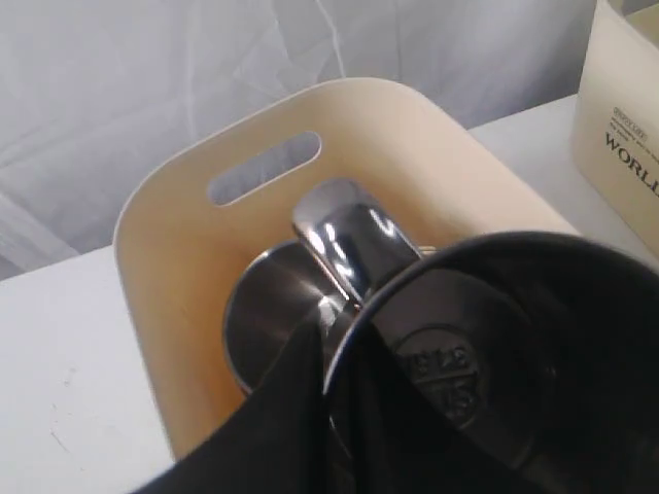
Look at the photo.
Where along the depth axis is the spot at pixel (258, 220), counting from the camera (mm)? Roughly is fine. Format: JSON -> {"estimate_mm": 338}
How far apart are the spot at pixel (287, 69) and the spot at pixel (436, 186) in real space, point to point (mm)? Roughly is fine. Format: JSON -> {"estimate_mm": 192}
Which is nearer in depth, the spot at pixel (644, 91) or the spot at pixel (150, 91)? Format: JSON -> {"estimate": "spot at pixel (644, 91)"}
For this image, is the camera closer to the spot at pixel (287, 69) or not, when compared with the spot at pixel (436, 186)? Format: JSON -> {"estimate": false}
